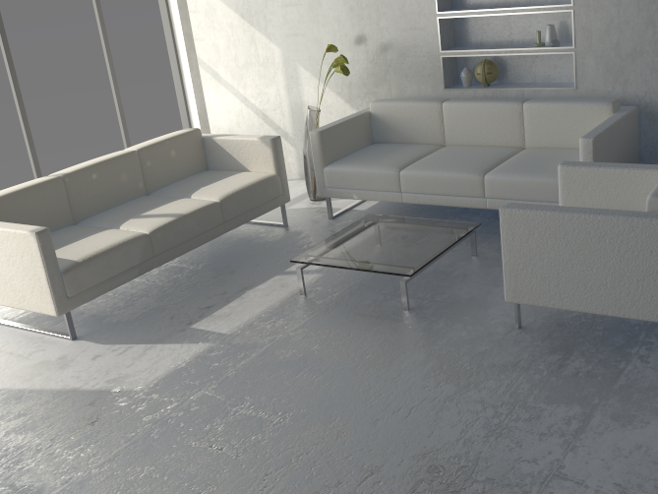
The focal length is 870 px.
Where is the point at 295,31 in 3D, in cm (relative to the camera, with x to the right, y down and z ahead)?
(-24, -157, 642)

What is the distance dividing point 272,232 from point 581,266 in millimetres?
2574

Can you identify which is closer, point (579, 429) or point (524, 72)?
point (579, 429)

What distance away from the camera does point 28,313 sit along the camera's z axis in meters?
4.88

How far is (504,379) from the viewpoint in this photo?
3.46 metres

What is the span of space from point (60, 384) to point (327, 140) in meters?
2.41

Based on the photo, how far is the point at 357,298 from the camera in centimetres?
445

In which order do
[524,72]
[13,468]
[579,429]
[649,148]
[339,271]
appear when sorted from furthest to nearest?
[524,72] → [649,148] → [339,271] → [13,468] → [579,429]

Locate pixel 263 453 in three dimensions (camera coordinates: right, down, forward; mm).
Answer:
(-240, 754, 3207)

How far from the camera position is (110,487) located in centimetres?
314

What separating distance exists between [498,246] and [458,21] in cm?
182

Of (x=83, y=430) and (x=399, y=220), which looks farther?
(x=399, y=220)

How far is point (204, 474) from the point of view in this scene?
313 centimetres

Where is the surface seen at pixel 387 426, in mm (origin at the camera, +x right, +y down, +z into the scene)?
(218, 673, 3256)

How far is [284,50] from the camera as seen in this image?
6.53 metres

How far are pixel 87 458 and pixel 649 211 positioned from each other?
2.36m

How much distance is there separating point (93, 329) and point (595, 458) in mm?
2689

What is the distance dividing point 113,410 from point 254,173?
230 cm

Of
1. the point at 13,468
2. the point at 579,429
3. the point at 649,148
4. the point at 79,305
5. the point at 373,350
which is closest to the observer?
the point at 579,429

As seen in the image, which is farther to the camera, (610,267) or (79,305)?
(79,305)

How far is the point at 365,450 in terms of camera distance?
3.13 meters

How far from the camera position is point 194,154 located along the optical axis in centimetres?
582

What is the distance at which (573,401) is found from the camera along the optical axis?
10.6ft
